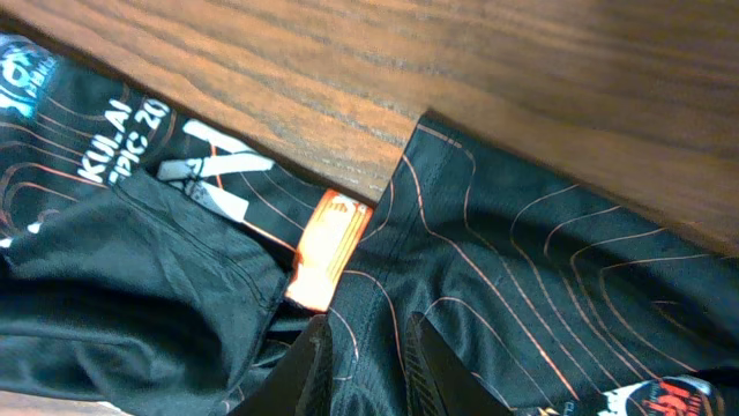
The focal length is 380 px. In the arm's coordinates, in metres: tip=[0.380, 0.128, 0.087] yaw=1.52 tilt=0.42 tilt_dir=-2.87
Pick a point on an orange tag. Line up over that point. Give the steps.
Orange tag: at (329, 250)
Where the gripper would land: (388, 281)
Offset right in the picture ≈ -0.029 m
Offset up in the picture ≈ 0.013 m
Picture right, in the arm's axes = (cos(yaw), sin(yaw)) = (cos(1.52), sin(1.52)) = (0.051, 0.999)
Picture up, in the arm's axes = (-sin(yaw), cos(yaw)) = (-0.999, 0.051)
Move = offset right × picture right + offset up × picture up = -0.029 × (0.051, 0.999) + 0.013 × (-0.999, 0.051) = (-0.014, -0.028) m
Goal = tip + move = (0.380, 0.128) + (-0.014, -0.028) = (0.366, 0.100) m
Distance to move = √((-0.014)² + (-0.028)²) = 0.031 m
Lined up already (within 0.02 m)? 0.031 ≥ 0.02, so no
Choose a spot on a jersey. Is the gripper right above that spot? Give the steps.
Jersey: at (521, 277)
Where the gripper would land: (388, 281)
Offset right in the picture ≈ 0.055 m
Offset up in the picture ≈ 0.004 m
Picture right, in the arm's axes = (cos(yaw), sin(yaw)) = (cos(1.52), sin(1.52)) = (0.051, 0.999)
Picture up, in the arm's axes = (-sin(yaw), cos(yaw)) = (-0.999, 0.051)
Move = offset right × picture right + offset up × picture up = 0.055 × (0.051, 0.999) + 0.004 × (-0.999, 0.051) = (-0.001, 0.055) m
Goal = tip + move = (0.380, 0.128) + (-0.001, 0.055) = (0.379, 0.183) m
Distance to move = √((-0.001)² + 0.055²) = 0.055 m
Lined up (within 0.02 m)? 0.055 ≥ 0.02, so no
